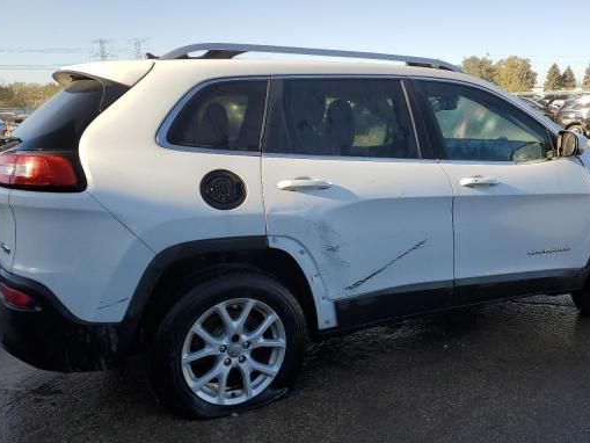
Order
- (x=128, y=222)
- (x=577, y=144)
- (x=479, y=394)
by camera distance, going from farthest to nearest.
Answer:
(x=577, y=144) > (x=479, y=394) > (x=128, y=222)

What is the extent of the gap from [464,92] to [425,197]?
2.80 ft

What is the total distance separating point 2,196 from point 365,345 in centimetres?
242

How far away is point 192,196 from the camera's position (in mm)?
2914

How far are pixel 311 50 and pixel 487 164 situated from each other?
129cm

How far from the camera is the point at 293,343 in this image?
324cm

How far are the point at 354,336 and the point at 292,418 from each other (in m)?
1.29

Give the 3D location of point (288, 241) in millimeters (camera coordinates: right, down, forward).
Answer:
(-35, 104, 3118)

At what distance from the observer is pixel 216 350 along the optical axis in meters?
3.07

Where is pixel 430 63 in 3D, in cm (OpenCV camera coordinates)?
(87, -101, 388)

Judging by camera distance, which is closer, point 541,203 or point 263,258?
point 263,258

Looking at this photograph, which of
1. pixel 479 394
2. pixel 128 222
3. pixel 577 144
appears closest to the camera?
pixel 128 222

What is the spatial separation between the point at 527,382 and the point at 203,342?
189cm

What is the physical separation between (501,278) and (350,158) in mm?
1328

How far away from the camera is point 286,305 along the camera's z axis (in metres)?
3.16

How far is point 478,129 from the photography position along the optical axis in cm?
389

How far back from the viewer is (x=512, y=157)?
3.93 meters

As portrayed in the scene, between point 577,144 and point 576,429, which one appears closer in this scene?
point 576,429

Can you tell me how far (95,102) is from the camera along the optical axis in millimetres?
2997

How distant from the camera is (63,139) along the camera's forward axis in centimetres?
287

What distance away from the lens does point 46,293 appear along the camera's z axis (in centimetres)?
278

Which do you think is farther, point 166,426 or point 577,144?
point 577,144

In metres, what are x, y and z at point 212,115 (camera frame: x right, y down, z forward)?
(-0.41, -0.53, 3.10)
